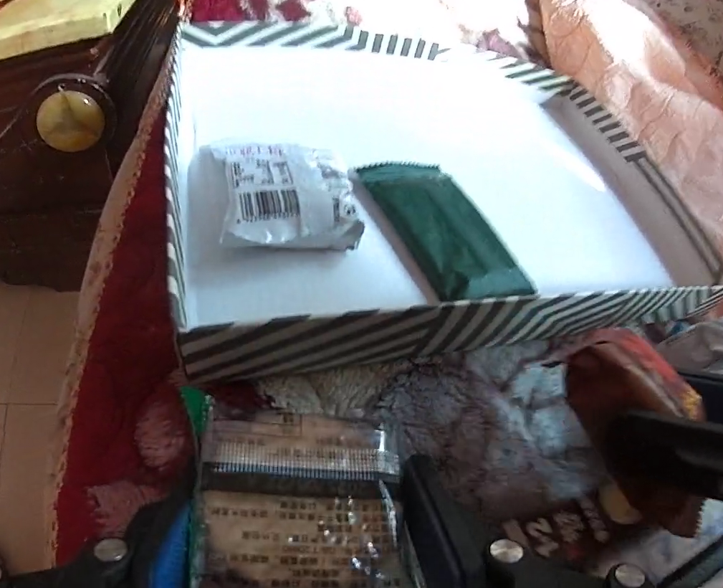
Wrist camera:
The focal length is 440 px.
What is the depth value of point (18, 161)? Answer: 0.376 meters.
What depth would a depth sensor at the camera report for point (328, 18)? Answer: 0.298 meters.
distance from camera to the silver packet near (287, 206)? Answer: 0.161 meters.
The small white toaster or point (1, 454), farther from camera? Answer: Not found.
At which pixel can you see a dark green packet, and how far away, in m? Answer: (445, 235), 0.189 meters
